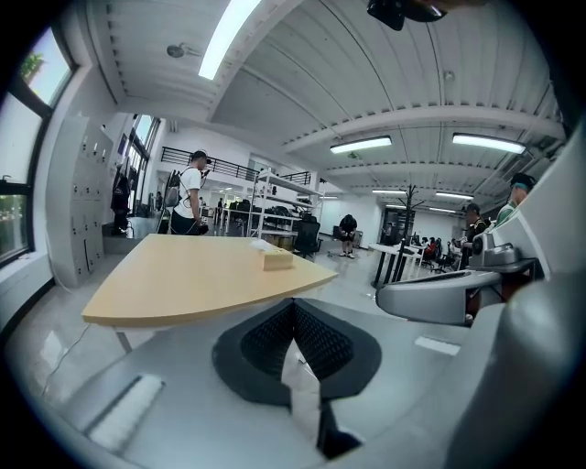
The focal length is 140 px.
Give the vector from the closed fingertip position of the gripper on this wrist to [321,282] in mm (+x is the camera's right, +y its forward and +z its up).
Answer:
(134, 521, -183)

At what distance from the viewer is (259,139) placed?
9.179 ft

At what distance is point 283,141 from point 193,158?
239.1 cm

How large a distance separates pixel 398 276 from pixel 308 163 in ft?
12.444

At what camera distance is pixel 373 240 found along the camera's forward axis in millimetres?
5108

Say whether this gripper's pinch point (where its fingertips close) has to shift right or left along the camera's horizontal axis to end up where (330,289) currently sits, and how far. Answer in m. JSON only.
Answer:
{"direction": "right", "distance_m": 0.617}

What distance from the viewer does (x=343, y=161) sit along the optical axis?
3.641 meters

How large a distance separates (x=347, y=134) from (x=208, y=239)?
2.709m

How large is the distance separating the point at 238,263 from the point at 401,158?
157.24 inches

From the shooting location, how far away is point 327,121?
205.9 centimetres

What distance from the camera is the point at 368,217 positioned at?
5110 millimetres

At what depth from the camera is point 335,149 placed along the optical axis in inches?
96.38

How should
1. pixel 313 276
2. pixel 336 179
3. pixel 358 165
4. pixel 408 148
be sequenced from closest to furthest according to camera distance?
pixel 313 276 < pixel 408 148 < pixel 358 165 < pixel 336 179

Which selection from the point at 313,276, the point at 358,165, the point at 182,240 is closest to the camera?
the point at 313,276

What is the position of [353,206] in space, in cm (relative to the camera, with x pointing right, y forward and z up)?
(255.6, 538.0, 111.1)

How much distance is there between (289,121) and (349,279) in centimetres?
333.0

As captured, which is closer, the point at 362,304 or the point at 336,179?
the point at 362,304

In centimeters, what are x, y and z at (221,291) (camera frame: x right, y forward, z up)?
(-23.2, 40.3, -19.1)

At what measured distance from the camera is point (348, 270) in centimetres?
311.9

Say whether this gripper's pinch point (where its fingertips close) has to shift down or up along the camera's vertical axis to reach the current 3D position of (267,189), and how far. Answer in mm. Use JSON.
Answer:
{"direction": "up", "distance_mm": 958}

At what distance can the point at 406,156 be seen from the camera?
94.70 inches

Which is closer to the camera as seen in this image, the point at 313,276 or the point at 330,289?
the point at 313,276

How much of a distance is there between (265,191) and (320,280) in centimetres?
241.3

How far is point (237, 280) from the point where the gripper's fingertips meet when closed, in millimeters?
464

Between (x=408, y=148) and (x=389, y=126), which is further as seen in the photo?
(x=408, y=148)

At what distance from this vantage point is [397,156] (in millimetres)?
2527

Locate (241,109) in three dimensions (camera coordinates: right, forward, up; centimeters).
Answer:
(-91.6, 190.6, 223.6)
